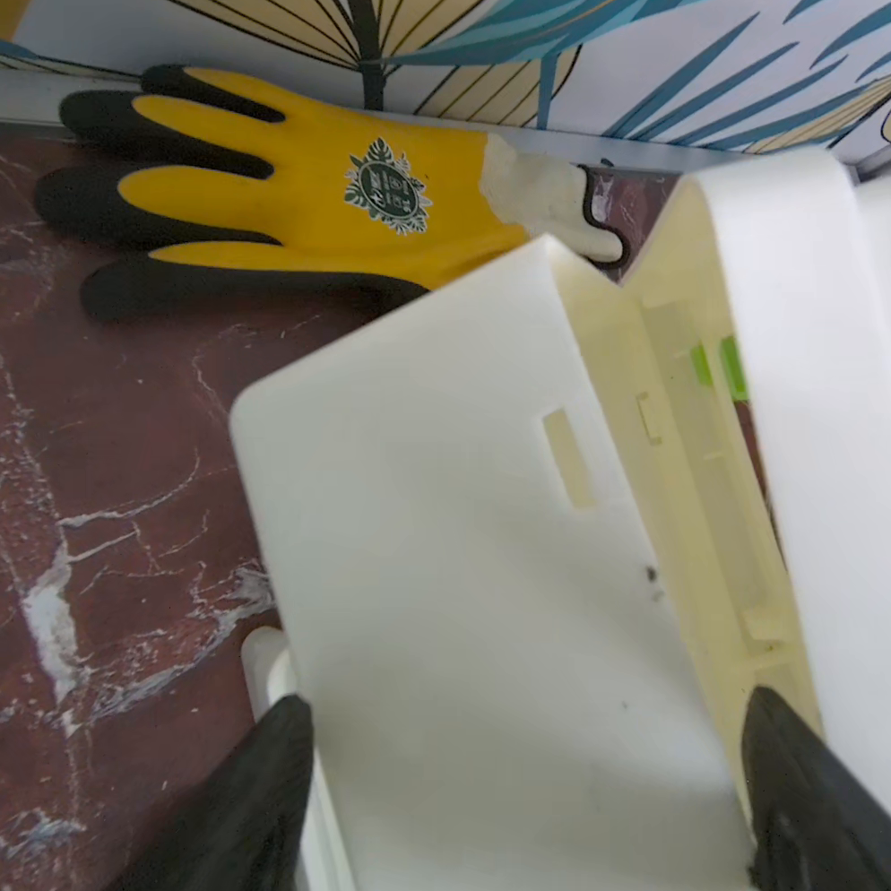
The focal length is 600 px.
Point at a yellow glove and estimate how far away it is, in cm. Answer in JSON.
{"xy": [281, 192], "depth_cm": 24.1}
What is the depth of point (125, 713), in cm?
19.7
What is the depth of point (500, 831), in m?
0.090
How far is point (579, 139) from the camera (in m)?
0.400
